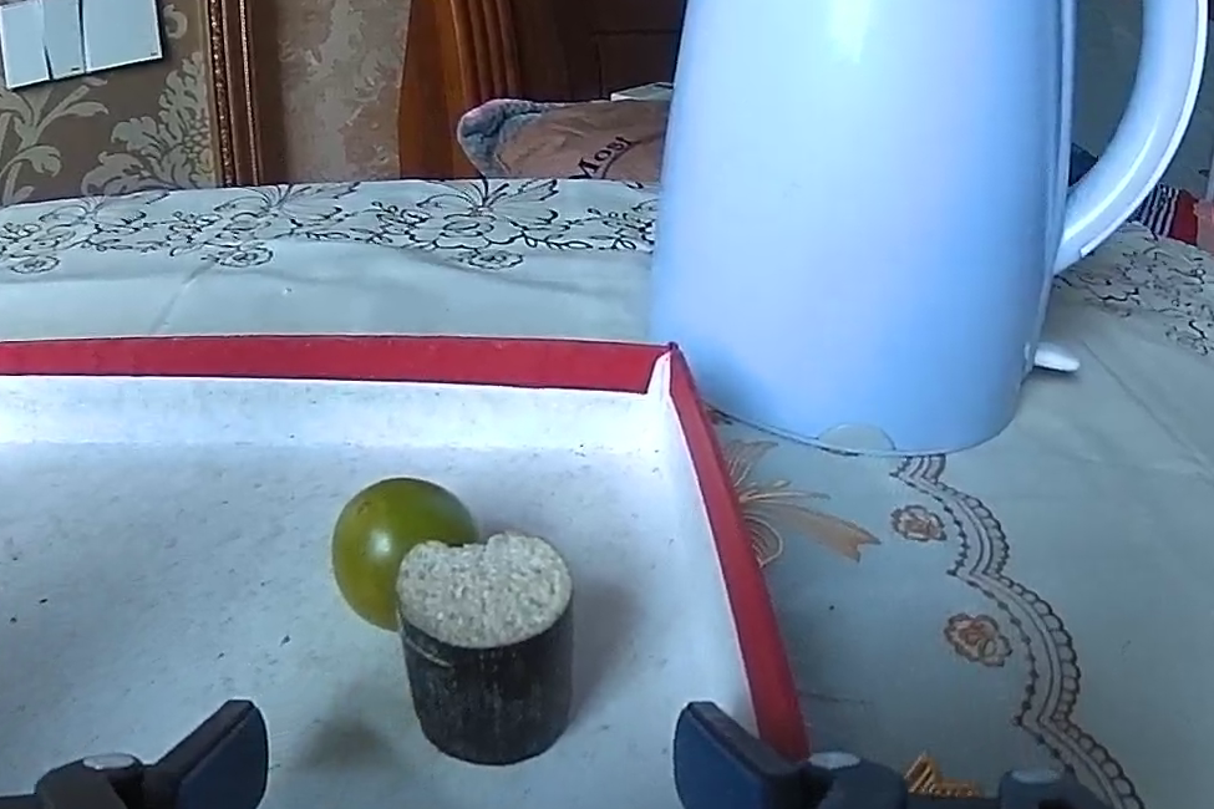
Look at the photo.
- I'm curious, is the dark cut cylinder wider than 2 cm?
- Yes.
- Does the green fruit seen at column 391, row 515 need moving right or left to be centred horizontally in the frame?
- Right.
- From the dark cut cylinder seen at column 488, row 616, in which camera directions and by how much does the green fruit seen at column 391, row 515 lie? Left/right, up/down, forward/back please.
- 2.0 cm to the left, 1.7 cm up, 2.6 cm forward.
